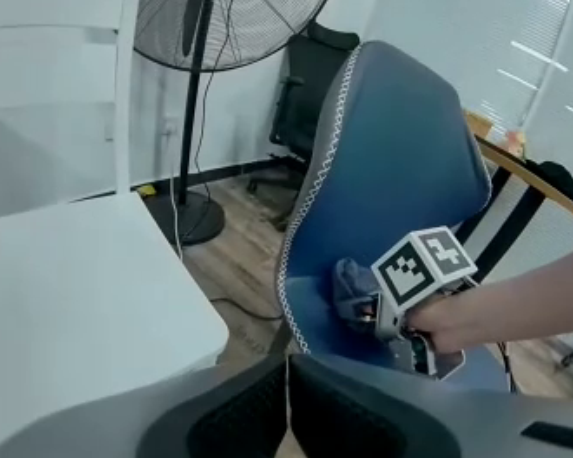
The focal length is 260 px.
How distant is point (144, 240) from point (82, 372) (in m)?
0.228

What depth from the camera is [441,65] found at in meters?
1.226

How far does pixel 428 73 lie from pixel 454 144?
0.471 feet

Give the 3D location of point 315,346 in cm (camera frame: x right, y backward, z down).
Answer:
(4.0, -34.6, 16.3)

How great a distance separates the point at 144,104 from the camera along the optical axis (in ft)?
3.098

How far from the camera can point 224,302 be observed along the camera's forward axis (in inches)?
33.83

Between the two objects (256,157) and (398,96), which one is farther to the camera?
(256,157)

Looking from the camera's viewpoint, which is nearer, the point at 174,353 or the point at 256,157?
the point at 174,353

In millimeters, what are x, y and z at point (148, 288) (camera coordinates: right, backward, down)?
(-188, -329, 82)

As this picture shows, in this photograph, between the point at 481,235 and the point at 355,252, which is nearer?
the point at 355,252

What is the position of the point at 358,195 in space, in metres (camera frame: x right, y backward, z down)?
(0.106, -0.376, -0.050)

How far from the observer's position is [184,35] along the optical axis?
2.181 feet

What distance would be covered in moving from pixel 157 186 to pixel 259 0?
3.067ft

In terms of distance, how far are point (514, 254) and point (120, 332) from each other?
6.183 ft

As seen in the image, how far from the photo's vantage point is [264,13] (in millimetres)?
661

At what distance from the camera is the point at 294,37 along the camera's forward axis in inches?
27.25

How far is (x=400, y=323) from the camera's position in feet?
0.857

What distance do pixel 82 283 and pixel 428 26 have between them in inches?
73.65

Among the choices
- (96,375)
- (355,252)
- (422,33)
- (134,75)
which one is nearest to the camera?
(96,375)

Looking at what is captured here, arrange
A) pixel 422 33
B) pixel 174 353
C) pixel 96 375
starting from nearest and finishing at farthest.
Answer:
pixel 96 375 → pixel 174 353 → pixel 422 33

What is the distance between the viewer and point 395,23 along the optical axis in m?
1.272

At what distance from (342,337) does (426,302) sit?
159mm

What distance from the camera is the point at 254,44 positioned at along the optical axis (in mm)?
710
